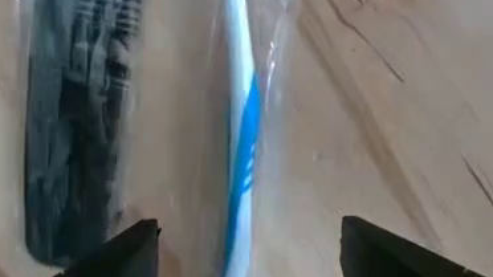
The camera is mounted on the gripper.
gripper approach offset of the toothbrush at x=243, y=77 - 19 mm
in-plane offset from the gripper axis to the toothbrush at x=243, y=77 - Left 3 mm and up 36 mm
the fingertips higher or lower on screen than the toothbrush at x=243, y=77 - Lower
